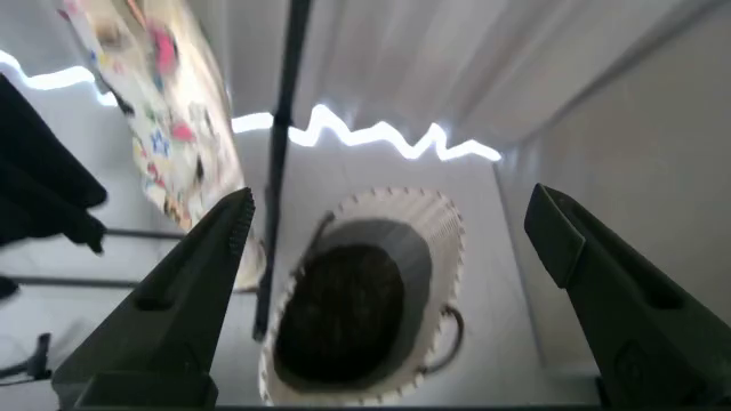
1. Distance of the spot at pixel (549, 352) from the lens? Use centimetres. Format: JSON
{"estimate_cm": 123.6}
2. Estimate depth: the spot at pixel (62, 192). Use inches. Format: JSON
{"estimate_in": 23.8}
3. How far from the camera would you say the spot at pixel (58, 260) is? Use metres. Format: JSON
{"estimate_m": 0.968}
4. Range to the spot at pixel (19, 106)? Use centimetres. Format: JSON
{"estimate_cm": 51.6}
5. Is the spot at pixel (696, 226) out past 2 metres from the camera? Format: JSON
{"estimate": false}
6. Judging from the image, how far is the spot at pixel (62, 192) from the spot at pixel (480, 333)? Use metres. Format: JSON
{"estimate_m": 1.191}
